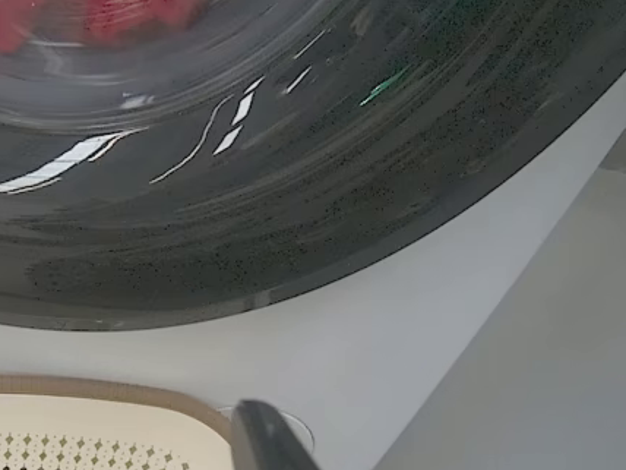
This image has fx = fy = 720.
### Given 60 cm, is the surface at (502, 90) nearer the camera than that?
yes

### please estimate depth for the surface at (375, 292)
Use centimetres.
42.7 cm

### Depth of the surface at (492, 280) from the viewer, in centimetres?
43.8 cm

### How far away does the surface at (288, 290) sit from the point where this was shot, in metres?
0.350 m

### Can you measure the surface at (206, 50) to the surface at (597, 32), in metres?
0.153 m

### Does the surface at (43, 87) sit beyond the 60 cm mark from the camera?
no

